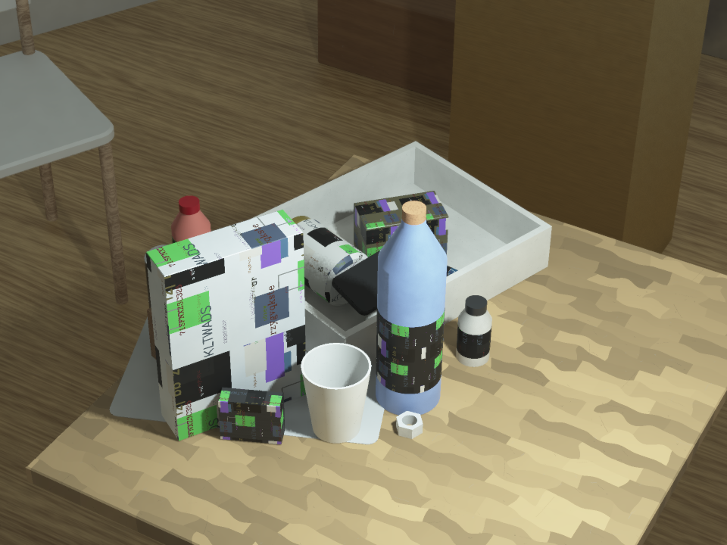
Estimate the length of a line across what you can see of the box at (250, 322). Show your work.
Actual span ≈ 19.8 cm
Edge pixels: (154, 332), (305, 317)
Span in pixels = √((305 − 154)² + (332 − 317)²) = 152 px
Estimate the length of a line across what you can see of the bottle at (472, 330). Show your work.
Actual span ≈ 4.6 cm
Edge pixels: (458, 329), (491, 332)
Span in pixels = √((491 − 458)² + (332 − 329)²) = 33 px
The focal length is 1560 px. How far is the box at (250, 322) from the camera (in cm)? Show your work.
Depth = focal length × actual span ÷ span in pixels = 1560 × 19.8 ÷ 152 = 203.2 cm
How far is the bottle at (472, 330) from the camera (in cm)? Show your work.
Depth = focal length × actual span ÷ span in pixels = 1560 × 4.6 ÷ 33 = 217.5 cm
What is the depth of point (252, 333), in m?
2.010
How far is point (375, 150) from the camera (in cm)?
404.3
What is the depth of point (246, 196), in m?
3.874
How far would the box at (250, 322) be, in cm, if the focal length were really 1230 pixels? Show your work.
Depth = focal length × actual span ÷ span in pixels = 1230 × 19.8 ÷ 152 = 160.2 cm
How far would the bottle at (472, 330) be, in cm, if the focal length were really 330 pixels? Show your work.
Depth = focal length × actual span ÷ span in pixels = 330 × 4.6 ÷ 33 = 46.0 cm
